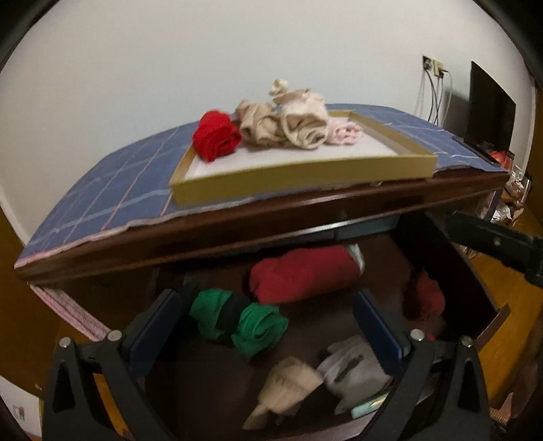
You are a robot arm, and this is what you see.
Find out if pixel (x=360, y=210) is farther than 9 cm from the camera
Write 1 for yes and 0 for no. 1
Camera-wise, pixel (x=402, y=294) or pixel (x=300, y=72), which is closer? pixel (x=402, y=294)
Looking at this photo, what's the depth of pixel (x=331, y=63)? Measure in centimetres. approx. 52.1 cm
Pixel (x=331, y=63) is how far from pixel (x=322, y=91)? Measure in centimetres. approx. 11.9 cm
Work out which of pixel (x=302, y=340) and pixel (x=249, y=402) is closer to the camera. pixel (x=249, y=402)
